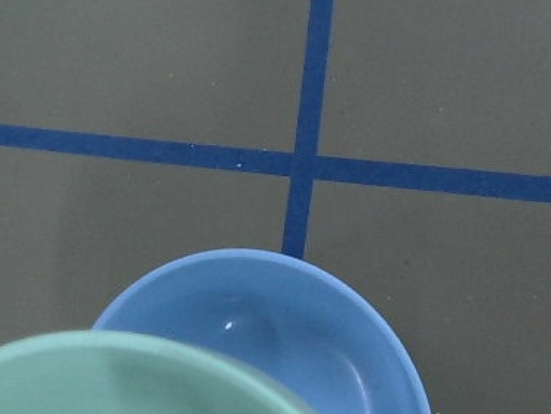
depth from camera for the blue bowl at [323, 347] 25.3 cm from the camera.
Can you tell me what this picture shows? A blue bowl and a pale green rounded object sit at the bottom of the view, over a dark grey surface marked with crossing blue lines.
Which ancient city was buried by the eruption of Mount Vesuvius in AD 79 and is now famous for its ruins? Pompeii was buried by that eruption.
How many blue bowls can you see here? There is one blue bowl.
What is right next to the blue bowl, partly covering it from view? A pale green rounded object
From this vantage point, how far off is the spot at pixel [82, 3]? Depth: 31.9 cm.
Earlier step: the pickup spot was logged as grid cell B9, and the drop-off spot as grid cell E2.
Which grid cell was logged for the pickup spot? Grid cell B9
